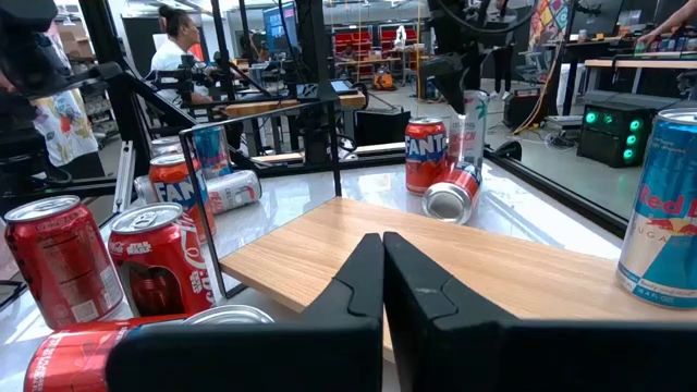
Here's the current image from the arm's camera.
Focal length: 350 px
The lateral shift required before the jaws line up with the red can at pixel column 154, row 241 is 16.3 centimetres to the left.
The left-right offset of the blue-tabbed can at pixel column 657, row 268 with respect to the end effector is 21.2 centimetres to the right.
Only counting the approach direction, the blue-tabbed can at pixel column 657, row 268 is forward of the fingertip plane by 12.2 centimetres.
